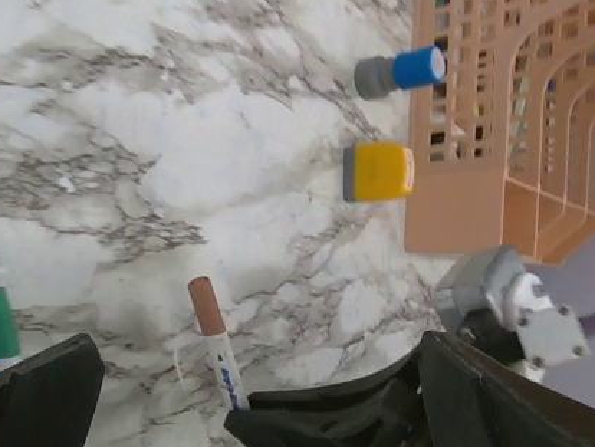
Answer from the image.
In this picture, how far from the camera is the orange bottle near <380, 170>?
424 mm
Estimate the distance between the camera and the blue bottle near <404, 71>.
433 mm
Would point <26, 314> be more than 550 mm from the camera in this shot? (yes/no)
No
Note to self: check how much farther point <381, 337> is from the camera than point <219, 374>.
186 mm
